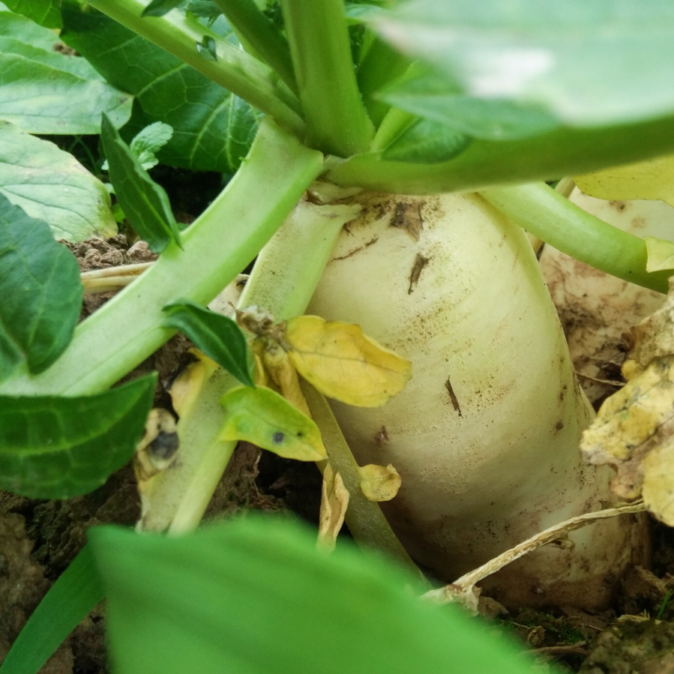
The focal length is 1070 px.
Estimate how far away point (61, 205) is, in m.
0.371
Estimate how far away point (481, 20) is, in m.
0.170
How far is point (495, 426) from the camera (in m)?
0.336
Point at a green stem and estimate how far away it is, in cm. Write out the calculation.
Pixel: (205, 416)
Opposite edges: (157, 529), (321, 207)
Size in the image = √((321 - 157)² + (529 - 207)²) = 361 px
Physical size ≈ 9.3 cm
Distance = focal length × physical size / size in the image = 1070 × 9.3 / 361 = 27.6 cm
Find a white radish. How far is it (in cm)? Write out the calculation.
Pixel: (474, 399)
Opposite edges: (390, 196), (560, 602)
Size in the image = √((560 - 390)² + (602 - 196)²) = 440 px
Physical size ≈ 13.8 cm
Distance = focal length × physical size / size in the image = 1070 × 13.8 / 440 = 33.6 cm
